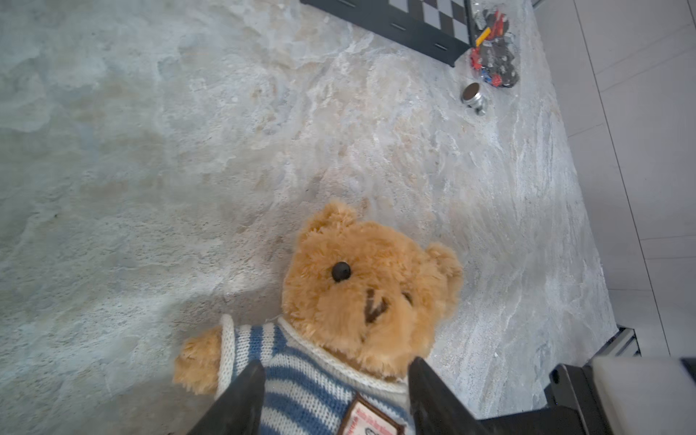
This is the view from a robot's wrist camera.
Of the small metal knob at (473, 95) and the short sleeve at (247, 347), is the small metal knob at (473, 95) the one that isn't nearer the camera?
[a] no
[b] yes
[b] yes

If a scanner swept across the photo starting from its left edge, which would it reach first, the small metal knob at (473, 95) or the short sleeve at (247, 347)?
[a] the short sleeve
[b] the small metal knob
[a] the short sleeve

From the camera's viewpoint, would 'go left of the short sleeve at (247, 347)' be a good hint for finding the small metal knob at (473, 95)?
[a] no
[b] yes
[a] no

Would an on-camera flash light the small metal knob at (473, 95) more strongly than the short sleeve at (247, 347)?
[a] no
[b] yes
[a] no

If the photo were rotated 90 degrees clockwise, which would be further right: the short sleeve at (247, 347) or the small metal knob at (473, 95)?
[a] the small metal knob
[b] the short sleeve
[a] the small metal knob

